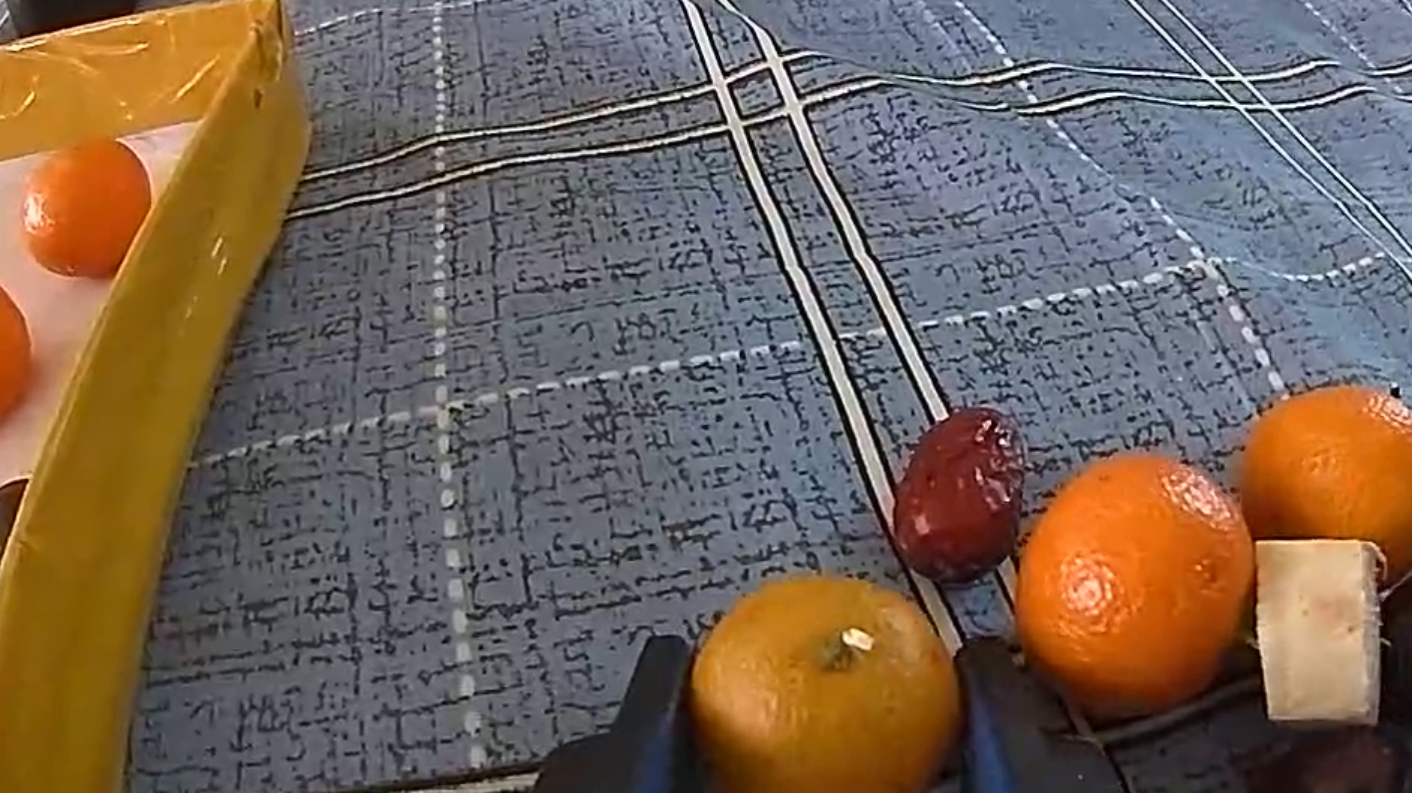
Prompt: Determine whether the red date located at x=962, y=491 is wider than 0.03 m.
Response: no

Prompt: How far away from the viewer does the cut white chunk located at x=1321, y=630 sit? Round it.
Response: 0.10 m

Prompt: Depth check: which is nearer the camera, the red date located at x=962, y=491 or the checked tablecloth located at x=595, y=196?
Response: the red date

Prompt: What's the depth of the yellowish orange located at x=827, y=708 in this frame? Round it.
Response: 0.10 m

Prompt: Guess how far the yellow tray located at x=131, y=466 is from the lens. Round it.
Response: 0.12 m

